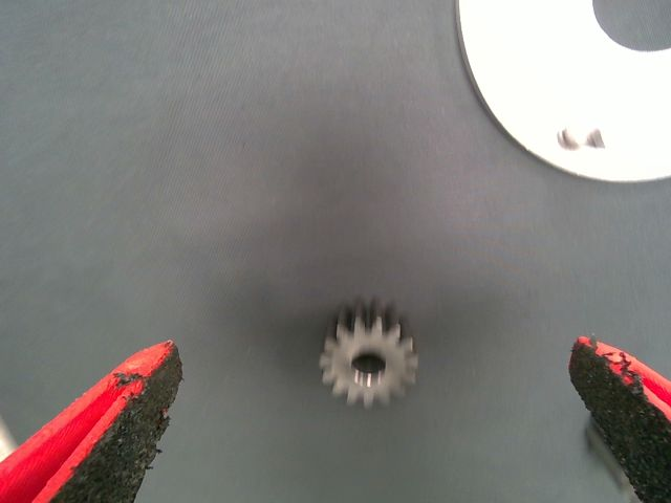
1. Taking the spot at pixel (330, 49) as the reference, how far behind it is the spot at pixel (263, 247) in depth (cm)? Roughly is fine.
Roughly 3 cm
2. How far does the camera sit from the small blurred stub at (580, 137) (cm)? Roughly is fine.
Roughly 15 cm
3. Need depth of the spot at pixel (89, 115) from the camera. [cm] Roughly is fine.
Roughly 16 cm
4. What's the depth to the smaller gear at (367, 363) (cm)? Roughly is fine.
Roughly 18 cm
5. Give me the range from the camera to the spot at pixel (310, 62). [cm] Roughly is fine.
Roughly 15 cm
